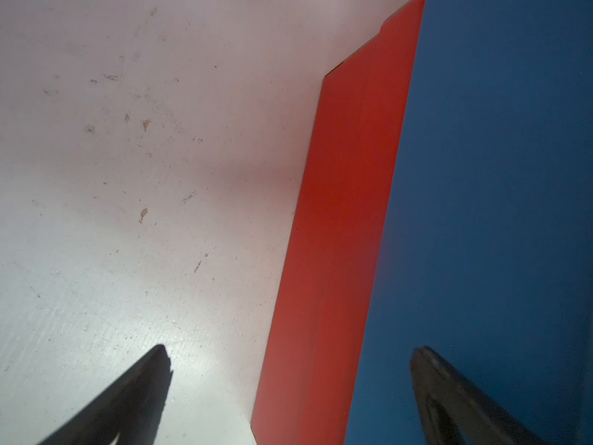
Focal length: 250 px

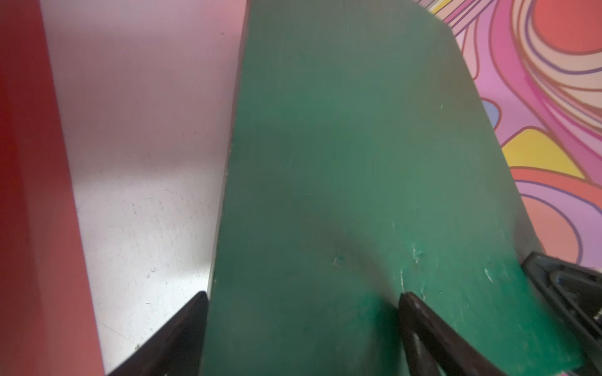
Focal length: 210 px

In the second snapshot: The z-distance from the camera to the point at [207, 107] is 236 millimeters.
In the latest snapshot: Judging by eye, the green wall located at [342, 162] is 117 millimeters from the camera.
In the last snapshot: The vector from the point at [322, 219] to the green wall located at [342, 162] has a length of 34 millimeters.
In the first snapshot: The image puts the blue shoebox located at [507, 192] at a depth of 95 millimeters.
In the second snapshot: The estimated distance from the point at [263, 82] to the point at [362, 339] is 125 millimeters.
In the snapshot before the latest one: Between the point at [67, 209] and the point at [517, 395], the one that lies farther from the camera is the point at [67, 209].
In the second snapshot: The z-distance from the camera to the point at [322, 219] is 101 millimeters.
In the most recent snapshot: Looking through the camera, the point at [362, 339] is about 91 millimeters away.
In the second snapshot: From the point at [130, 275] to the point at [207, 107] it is 170 millimeters.
